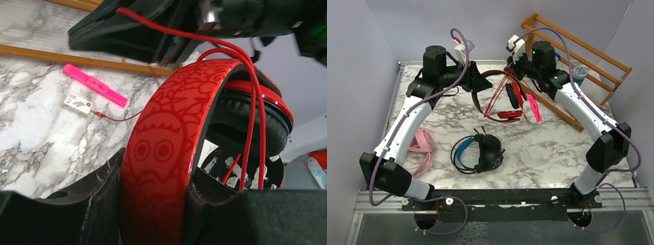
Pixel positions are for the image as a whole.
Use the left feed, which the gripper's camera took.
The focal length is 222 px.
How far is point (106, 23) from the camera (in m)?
0.175
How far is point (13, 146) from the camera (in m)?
0.397
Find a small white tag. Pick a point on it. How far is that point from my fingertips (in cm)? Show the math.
Where the fingertips would meet: at (152, 153), depth ≈ 14.9 cm
Small white tag: at (79, 103), depth ≈ 47.3 cm
Forward = object depth − fingertip depth = 47.3 − 14.9 = 32.4 cm
Right of the fingertips ≈ -17.3 cm
Down from the fingertips ≈ -6.4 cm
Distance = √(forward² + right² + down²) = √(32.4² + (-17.3)² + (-6.4)²) = 37.3 cm
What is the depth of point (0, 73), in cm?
42.8
